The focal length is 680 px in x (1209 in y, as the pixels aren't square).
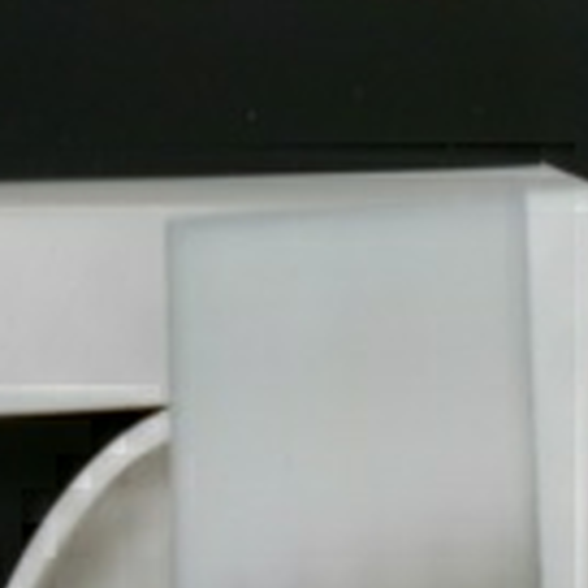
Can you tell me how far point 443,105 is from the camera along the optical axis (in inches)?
5.79

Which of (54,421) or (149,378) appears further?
(54,421)

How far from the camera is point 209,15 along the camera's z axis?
0.14 metres

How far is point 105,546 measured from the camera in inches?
5.59

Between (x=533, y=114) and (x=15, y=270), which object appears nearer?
(x=15, y=270)

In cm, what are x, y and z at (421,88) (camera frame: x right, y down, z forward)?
(2.7, -2.5, 14.7)

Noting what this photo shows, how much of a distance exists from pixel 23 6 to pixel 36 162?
0.02 metres

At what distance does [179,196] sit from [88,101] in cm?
3.2

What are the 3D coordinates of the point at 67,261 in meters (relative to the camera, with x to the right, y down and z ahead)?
(-0.039, -0.003, 0.119)

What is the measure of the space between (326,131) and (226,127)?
0.02 meters

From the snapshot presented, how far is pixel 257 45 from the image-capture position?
0.474 ft

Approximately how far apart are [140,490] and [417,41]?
79 millimetres

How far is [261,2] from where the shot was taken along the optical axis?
0.14 m

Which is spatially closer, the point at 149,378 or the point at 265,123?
the point at 149,378

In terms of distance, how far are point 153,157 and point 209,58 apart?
0.056 ft

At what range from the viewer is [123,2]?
0.14 m

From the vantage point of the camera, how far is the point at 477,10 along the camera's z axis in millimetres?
145

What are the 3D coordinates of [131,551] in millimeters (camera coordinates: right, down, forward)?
(-34, 30, 144)

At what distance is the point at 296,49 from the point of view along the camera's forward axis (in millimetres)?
145

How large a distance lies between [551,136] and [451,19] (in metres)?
0.03

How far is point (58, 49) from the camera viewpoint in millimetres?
143
